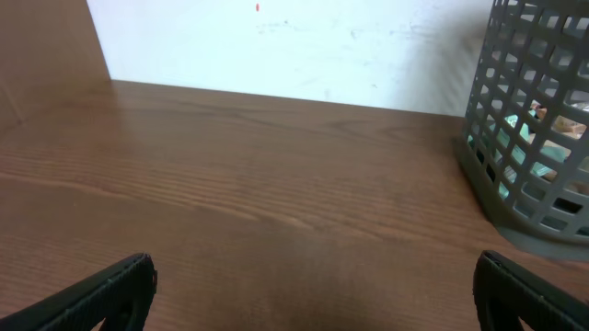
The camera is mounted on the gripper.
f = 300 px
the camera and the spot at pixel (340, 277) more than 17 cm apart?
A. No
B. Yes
B.
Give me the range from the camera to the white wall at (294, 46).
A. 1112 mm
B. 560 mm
B.
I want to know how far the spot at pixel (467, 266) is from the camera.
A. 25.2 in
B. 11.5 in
B.
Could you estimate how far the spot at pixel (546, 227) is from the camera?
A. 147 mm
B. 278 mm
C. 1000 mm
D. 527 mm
B.
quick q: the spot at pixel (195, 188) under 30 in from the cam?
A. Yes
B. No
A.
